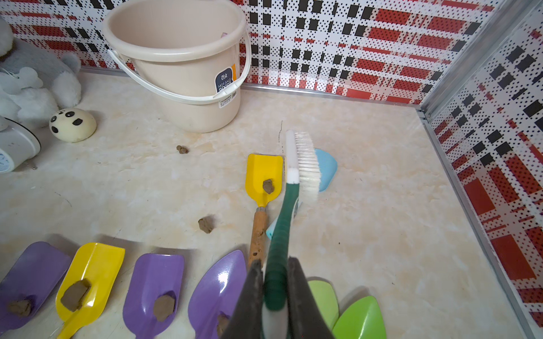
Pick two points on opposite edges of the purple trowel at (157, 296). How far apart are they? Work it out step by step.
Real size ≈ 7.1 cm
Edges: (128, 289), (178, 302)
Apparent size = sqrt((178 - 128)^2 + (302 - 289)^2) = 52 px
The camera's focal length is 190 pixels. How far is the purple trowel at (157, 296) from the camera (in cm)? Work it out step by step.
Depth = focal length * real size / apparent size = 190 * 7.1 / 52 = 25.9 cm
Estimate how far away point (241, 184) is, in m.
0.363
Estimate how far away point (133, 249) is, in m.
0.293
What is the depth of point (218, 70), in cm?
31.2
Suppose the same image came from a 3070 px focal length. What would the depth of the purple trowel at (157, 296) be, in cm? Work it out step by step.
Depth = focal length * real size / apparent size = 3070 * 7.1 / 52 = 419.2 cm
